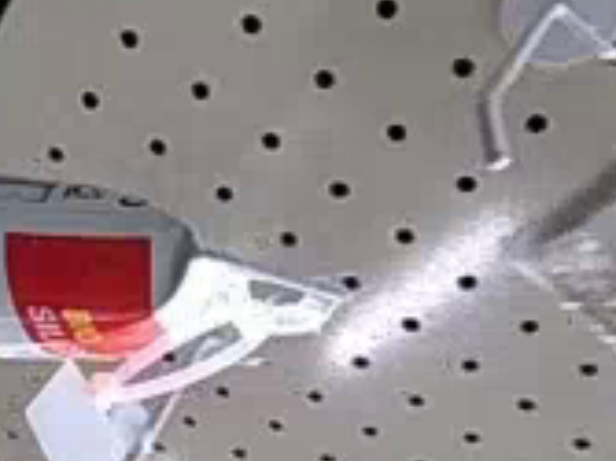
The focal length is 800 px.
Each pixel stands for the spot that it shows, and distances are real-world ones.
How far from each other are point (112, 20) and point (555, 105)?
0.455 feet

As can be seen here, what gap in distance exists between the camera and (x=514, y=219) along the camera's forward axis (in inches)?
10.94

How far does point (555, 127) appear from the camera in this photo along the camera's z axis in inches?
10.11

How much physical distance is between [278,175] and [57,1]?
94mm

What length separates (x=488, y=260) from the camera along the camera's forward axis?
0.288 metres

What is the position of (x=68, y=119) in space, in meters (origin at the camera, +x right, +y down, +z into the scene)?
(-0.086, -0.040, 0.278)

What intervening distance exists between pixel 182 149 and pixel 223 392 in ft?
0.405

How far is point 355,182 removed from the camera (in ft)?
0.910

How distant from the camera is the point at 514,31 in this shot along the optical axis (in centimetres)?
23.8

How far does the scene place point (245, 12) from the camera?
0.247 m

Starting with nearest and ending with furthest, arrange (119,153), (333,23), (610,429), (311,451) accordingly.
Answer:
(333,23) → (119,153) → (610,429) → (311,451)

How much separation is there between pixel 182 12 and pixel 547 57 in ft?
0.355

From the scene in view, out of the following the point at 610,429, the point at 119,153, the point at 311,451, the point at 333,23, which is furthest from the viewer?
the point at 311,451

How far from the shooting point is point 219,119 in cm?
27.0

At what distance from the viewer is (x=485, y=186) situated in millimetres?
271

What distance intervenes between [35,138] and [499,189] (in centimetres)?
16.3

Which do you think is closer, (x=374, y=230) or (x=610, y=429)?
(x=374, y=230)

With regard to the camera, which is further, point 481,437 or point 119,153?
point 481,437

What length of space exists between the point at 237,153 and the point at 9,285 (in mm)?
184

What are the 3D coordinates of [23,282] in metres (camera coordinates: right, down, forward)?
(-0.036, 0.006, 0.096)

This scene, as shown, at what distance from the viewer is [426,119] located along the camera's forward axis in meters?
0.260

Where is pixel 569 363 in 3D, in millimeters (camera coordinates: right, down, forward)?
(93, 49, 310)
